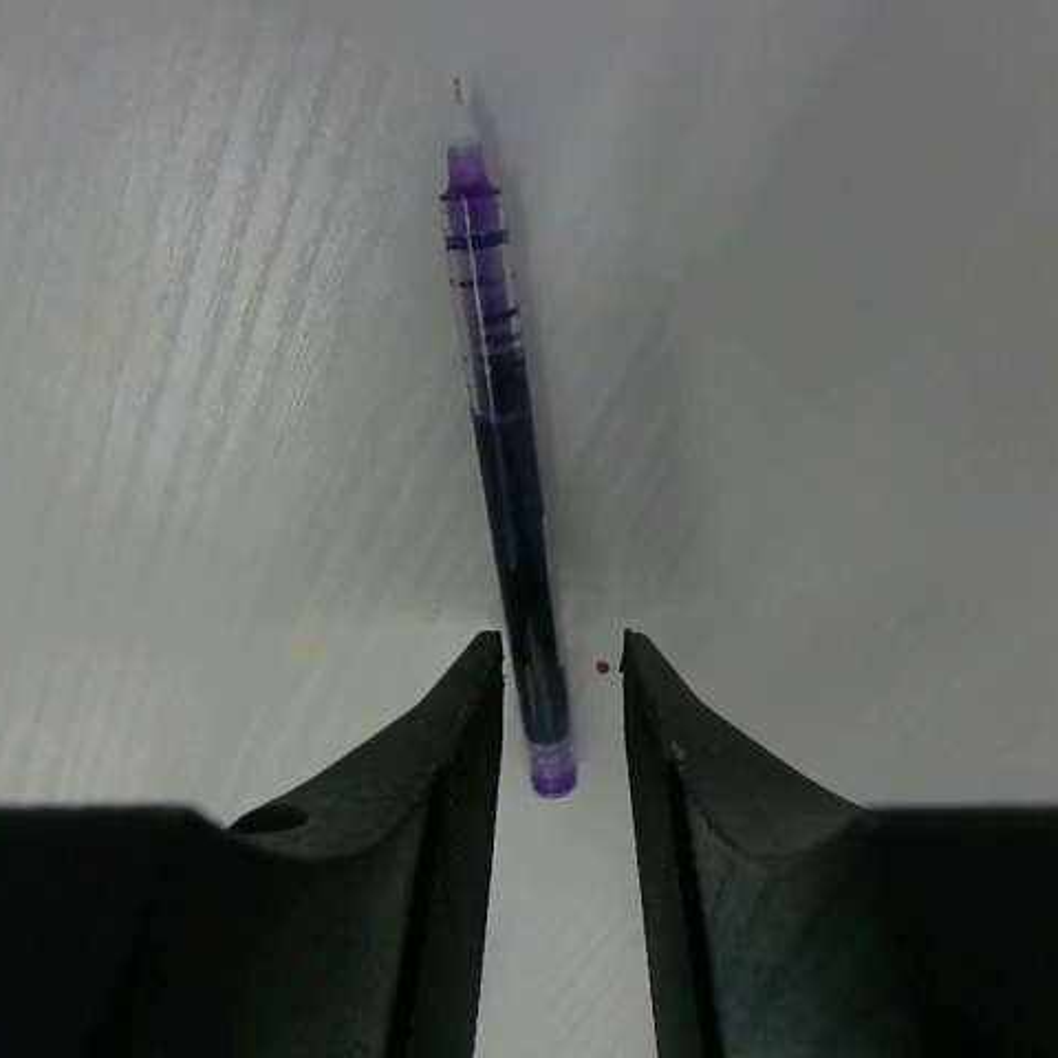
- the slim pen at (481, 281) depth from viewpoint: 12.9 cm
